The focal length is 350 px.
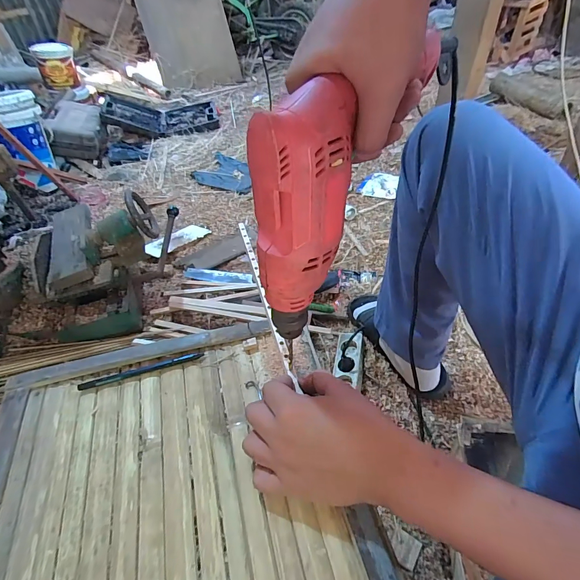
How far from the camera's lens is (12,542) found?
0.293 metres

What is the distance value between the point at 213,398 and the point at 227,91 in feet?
7.422

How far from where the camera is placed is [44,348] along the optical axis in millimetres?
782

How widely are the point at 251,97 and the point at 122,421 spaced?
85.55 inches

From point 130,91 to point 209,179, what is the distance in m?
1.197

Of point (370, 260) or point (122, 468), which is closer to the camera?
point (122, 468)

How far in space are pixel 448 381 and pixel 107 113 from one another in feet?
6.237

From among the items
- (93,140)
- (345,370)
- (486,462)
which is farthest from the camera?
(93,140)

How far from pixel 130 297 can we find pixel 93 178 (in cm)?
104.1

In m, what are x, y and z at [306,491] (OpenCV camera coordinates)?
(0.013, 0.159, 0.279)

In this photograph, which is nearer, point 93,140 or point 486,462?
point 486,462

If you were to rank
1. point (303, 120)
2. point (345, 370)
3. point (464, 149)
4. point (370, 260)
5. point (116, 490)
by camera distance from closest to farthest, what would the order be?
point (303, 120) < point (116, 490) < point (464, 149) < point (345, 370) < point (370, 260)

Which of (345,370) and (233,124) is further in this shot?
(233,124)

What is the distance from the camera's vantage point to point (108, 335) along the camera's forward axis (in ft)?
2.681

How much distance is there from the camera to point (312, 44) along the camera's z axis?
0.703 ft

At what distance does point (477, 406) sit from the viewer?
0.720m

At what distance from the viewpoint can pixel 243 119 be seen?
74.94 inches

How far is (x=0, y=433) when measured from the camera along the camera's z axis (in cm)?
34.9

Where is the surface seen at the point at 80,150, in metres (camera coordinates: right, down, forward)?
(-0.957, -0.636, 1.613)

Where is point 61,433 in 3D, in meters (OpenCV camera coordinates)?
(-0.231, 0.145, 0.357)

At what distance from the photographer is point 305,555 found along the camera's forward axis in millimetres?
274

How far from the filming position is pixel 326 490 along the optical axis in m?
0.274
